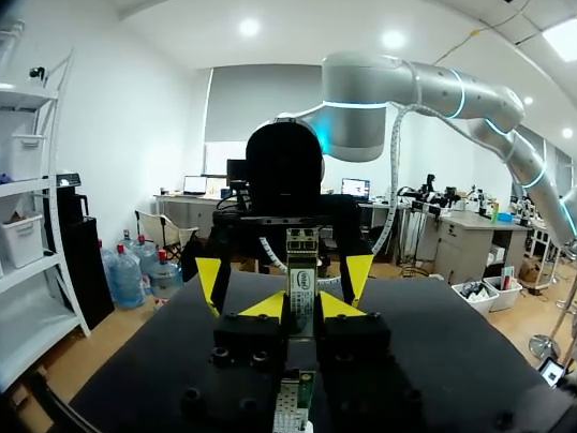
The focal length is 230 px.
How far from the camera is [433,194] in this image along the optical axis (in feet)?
5.768

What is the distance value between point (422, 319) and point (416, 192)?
7.098 ft

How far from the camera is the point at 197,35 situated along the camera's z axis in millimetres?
1764

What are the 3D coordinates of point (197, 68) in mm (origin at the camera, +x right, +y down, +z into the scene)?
(-1374, -2159, 2601)

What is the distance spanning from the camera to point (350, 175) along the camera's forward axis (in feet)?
9.125

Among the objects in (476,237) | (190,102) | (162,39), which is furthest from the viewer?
(190,102)

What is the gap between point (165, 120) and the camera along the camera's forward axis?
2339 millimetres

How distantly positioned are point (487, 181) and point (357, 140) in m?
3.319

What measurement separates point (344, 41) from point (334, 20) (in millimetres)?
405

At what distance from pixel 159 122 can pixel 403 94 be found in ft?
9.137

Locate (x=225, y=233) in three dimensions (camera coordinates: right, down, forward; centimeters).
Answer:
(-5.3, 1.4, 18.6)

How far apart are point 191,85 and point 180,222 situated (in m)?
2.040

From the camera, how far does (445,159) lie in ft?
8.371

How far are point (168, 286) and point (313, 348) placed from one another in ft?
4.400

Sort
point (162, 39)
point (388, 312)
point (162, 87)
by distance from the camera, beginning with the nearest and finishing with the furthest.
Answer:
point (388, 312) → point (162, 39) → point (162, 87)

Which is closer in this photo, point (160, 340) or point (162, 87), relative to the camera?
point (160, 340)

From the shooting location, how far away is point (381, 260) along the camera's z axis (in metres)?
2.576

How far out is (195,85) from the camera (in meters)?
2.800

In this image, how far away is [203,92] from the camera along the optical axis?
2815 millimetres

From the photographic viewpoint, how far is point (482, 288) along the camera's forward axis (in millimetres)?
1325

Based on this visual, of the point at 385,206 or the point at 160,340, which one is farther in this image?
the point at 385,206

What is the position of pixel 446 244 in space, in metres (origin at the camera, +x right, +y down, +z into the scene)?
(1.393, 0.267, 1.633)

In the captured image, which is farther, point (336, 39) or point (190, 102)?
point (190, 102)
